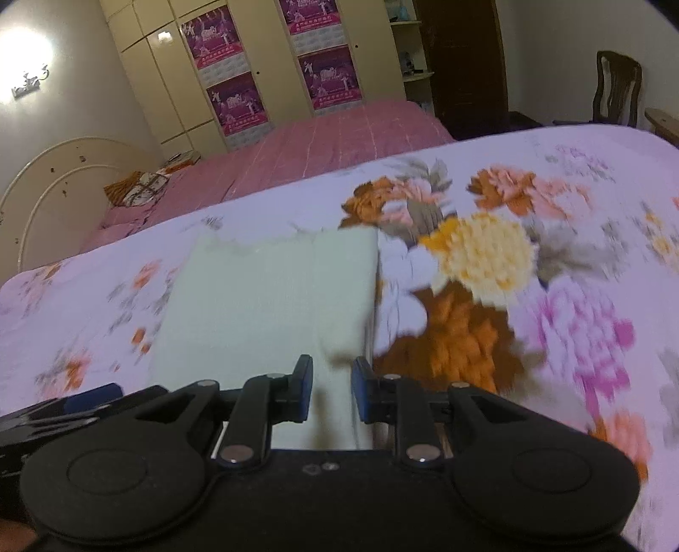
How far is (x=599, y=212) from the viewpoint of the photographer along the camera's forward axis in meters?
0.25

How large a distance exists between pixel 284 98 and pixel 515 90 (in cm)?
224.0

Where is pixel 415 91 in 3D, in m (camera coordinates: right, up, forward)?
(0.707, 1.696, 2.263)

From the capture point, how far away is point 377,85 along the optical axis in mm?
2011

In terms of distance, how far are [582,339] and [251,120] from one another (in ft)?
8.37

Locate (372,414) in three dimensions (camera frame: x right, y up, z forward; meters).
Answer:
(0.013, -0.040, 0.094)

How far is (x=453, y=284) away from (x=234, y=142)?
2.52m

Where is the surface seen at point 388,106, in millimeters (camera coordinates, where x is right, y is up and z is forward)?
(328, 1085, 1633)

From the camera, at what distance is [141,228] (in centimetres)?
135.8

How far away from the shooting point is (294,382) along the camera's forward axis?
0.10m

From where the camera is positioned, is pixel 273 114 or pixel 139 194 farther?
pixel 273 114

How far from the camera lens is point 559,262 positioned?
232 mm

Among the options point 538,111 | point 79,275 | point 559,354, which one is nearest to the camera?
point 559,354

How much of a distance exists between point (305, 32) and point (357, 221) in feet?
7.30

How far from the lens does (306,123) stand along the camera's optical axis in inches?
67.91

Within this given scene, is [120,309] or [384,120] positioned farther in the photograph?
[384,120]

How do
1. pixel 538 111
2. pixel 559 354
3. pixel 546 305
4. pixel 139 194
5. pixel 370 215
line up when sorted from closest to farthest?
1. pixel 559 354
2. pixel 546 305
3. pixel 370 215
4. pixel 139 194
5. pixel 538 111

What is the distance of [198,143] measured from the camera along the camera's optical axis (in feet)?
7.38

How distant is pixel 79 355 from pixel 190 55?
244.1 cm

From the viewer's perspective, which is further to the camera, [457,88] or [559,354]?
[457,88]

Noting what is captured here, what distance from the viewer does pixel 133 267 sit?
0.44m

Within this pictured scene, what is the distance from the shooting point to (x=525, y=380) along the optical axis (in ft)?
0.58

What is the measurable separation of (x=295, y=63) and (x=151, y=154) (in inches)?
52.59
